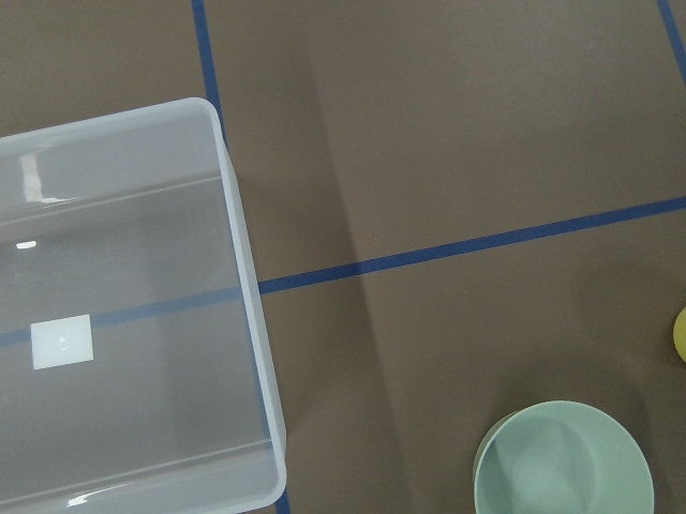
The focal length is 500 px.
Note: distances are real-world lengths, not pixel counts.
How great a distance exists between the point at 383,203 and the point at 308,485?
0.22 meters

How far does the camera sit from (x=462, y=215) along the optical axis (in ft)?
1.30

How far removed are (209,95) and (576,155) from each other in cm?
30.3

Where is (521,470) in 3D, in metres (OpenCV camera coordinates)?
(0.131, 0.155, 0.366)

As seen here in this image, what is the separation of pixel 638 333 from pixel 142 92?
1.441 ft

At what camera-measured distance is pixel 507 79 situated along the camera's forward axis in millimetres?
415

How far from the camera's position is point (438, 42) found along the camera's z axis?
41.9 cm

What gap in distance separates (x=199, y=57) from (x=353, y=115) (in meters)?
0.14

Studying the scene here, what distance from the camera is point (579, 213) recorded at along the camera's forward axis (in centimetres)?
39.9

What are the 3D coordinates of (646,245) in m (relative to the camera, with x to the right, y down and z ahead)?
(0.241, -0.011, 0.395)

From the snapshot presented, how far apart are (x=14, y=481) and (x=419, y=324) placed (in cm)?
31.9

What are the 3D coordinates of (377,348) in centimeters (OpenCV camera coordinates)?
(2.6, 6.8, 38.0)

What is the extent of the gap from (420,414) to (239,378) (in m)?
0.14

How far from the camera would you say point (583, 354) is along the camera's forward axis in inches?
15.05

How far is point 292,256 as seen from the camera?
0.39 m

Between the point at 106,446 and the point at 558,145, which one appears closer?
the point at 106,446

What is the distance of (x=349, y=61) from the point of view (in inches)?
16.34

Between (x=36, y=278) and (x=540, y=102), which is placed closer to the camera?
(x=36, y=278)

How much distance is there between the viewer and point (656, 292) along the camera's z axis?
0.39 metres

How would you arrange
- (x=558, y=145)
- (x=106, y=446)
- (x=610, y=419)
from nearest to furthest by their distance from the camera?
(x=610, y=419) < (x=106, y=446) < (x=558, y=145)

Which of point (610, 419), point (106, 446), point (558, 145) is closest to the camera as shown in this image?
point (610, 419)

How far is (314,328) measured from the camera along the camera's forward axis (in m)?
0.38

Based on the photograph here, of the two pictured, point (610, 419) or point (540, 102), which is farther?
point (540, 102)
